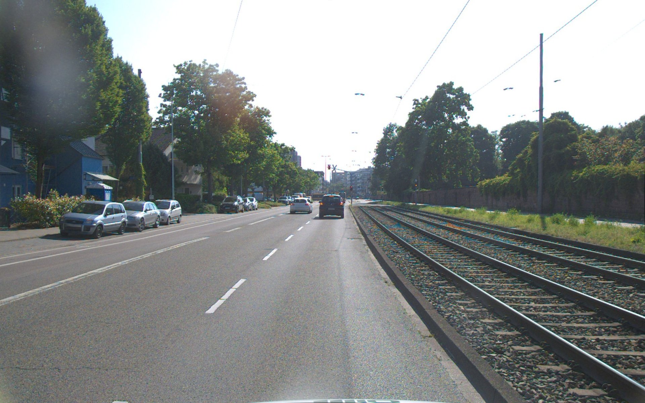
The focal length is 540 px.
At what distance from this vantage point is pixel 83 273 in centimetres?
1071

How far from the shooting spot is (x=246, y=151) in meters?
69.5

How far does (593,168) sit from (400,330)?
93.7 feet

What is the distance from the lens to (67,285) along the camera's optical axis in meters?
9.28

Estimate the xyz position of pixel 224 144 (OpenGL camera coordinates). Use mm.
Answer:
(-10493, 5196, -55234)

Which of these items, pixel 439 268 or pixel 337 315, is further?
pixel 439 268

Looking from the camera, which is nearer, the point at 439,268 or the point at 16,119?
the point at 439,268

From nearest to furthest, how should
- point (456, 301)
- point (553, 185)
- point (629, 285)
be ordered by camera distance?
point (456, 301)
point (629, 285)
point (553, 185)

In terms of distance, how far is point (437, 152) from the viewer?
73606mm

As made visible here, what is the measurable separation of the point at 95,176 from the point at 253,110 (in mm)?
35837

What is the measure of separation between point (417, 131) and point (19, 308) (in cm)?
7164

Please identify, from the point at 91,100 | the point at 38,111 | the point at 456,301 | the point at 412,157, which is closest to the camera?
the point at 456,301

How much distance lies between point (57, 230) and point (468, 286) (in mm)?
23089

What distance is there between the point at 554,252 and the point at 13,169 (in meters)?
29.0

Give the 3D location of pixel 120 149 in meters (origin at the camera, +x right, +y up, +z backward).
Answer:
(-15.00, 3.33, -39.23)

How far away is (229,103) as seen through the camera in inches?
2253

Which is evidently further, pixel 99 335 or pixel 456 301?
pixel 456 301

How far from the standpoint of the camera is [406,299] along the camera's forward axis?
8.54 metres

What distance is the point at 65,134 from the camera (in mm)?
29194

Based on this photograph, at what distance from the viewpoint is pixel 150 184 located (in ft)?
164

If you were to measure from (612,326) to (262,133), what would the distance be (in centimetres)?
6208

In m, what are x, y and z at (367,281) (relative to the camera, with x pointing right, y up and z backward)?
(0.76, -1.52, -10.34)

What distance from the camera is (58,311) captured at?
23.7 feet
